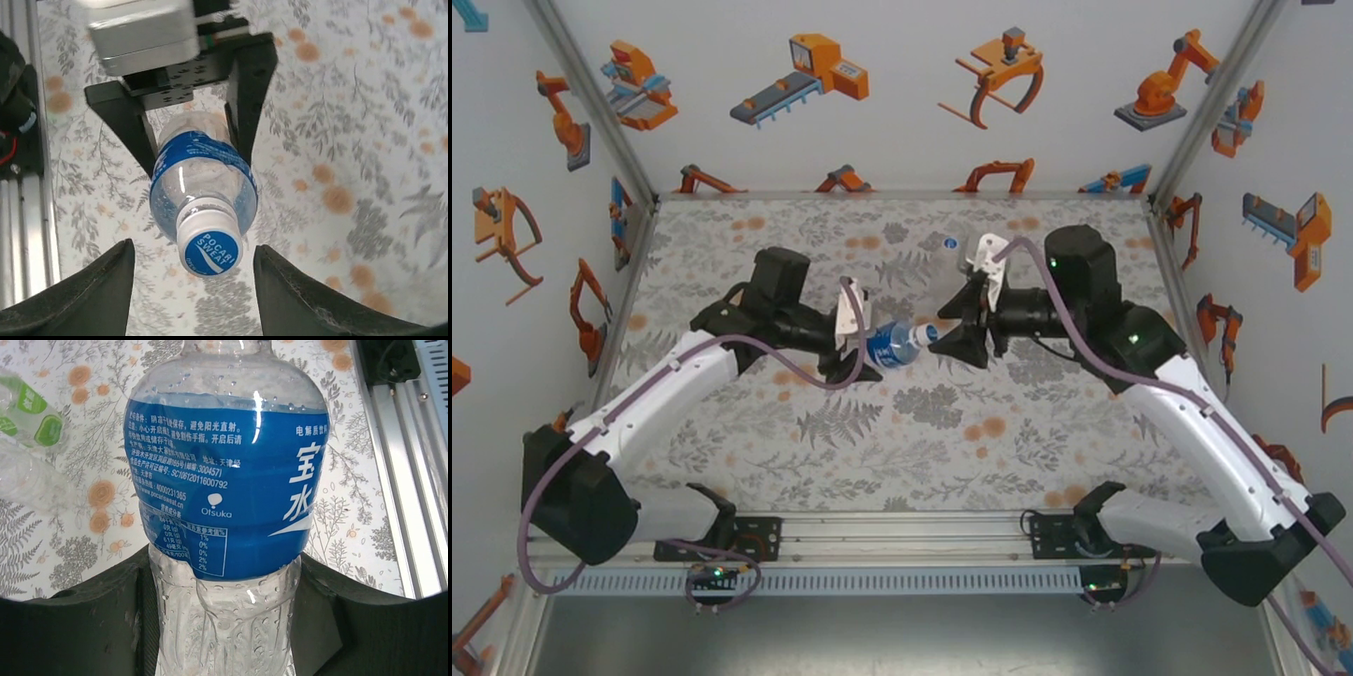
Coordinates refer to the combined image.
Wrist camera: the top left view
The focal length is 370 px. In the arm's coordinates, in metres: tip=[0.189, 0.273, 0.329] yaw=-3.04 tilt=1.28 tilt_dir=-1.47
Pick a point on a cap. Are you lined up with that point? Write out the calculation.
Cap: at (210, 249)
Going straight down, the gripper lands at: (194, 261)
Gap right in the picture ≈ 0.007 m
Gap up in the picture ≈ 0.005 m
Picture right, in the arm's axes = (cos(yaw), sin(yaw)) = (cos(-3.04), sin(-3.04)) = (-0.995, -0.101)
Picture up, in the arm's axes = (-sin(yaw), cos(yaw)) = (0.101, -0.995)
Move = gap right × picture right + gap up × picture up = 0.007 × (-0.995, -0.101) + 0.005 × (0.101, -0.995) = (-0.006, -0.006) m
Target = tip + move = (0.189, 0.273) + (-0.006, -0.006) = (0.183, 0.267) m
Distance to move = √((-0.006)² + (-0.006)²) = 0.008 m
Lined up (within 0.02 m)? 0.008 < 0.02, so yes
